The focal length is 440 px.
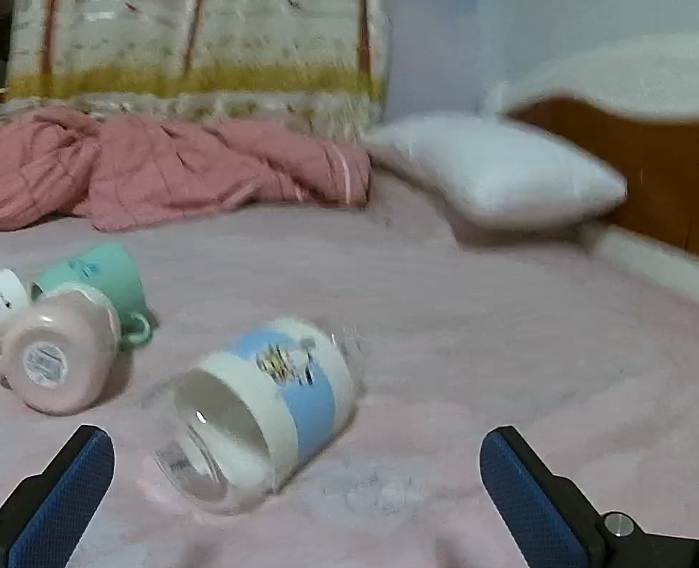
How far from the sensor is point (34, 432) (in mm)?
221

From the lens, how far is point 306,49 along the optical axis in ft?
3.656

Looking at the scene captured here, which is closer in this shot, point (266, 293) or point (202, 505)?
point (202, 505)

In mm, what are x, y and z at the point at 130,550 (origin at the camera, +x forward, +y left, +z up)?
(152, 94, -119)

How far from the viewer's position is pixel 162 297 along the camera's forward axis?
1.574 ft

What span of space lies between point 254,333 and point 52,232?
0.752 m

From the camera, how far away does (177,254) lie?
25.31 inches

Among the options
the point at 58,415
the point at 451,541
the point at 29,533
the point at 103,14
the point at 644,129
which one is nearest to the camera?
the point at 29,533

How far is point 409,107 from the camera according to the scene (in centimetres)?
132.5

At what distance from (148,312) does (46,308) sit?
0.192 m

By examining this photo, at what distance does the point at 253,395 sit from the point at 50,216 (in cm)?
99.4

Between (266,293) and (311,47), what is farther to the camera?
(311,47)

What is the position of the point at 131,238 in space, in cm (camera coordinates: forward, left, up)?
(73.1, 39.1, 8.6)

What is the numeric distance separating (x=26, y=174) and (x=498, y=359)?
39.20 inches

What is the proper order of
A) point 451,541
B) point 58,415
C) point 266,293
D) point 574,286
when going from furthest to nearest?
1. point 574,286
2. point 266,293
3. point 58,415
4. point 451,541

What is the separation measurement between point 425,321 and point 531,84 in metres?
1.055

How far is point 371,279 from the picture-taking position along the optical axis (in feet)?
1.957

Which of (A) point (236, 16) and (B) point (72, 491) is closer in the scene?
(B) point (72, 491)

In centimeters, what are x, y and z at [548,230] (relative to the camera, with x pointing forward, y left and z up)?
(92.3, -45.0, 12.2)

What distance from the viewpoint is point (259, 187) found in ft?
3.438

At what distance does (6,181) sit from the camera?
761mm

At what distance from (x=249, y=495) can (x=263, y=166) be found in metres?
0.965

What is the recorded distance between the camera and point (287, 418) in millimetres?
206
